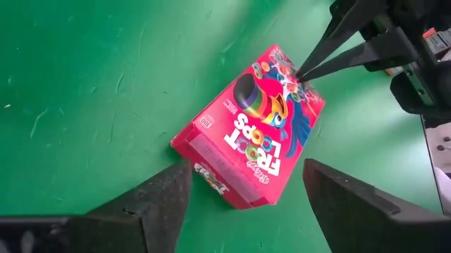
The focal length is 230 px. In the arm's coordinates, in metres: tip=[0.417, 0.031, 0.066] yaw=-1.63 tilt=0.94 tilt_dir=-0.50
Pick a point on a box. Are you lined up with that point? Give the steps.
Box: at (242, 140)
Where the gripper would land if lowered vertically: (196, 191)
Error right in the picture ≈ 0.008 m
Error up in the picture ≈ 0.021 m
Picture right, in the arm's axes = (cos(yaw), sin(yaw)) = (cos(-1.63), sin(-1.63)) = (-0.059, -0.998)
Picture up, in the arm's axes = (-sin(yaw), cos(yaw)) = (0.998, -0.059)
Move = error right × picture right + error up × picture up = 0.008 × (-0.059, -0.998) + 0.021 × (0.998, -0.059) = (0.020, -0.009) m
Goal = tip + move = (0.417, 0.031) + (0.020, -0.009) = (0.437, 0.022) m
Length of the move = √(0.020² + (-0.009)²) = 0.022 m
Lined up (within 0.02 m)? 0.022 ≥ 0.02, so no
